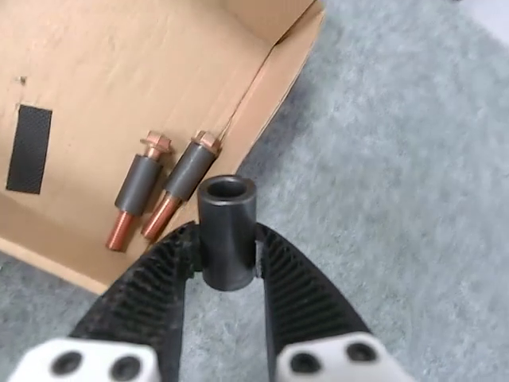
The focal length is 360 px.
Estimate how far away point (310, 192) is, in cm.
25.8
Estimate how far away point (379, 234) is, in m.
0.275
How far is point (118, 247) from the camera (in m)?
0.213
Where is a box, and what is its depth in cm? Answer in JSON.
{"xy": [262, 87], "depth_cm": 22.2}
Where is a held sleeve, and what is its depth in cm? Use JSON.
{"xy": [227, 231], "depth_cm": 11.9}
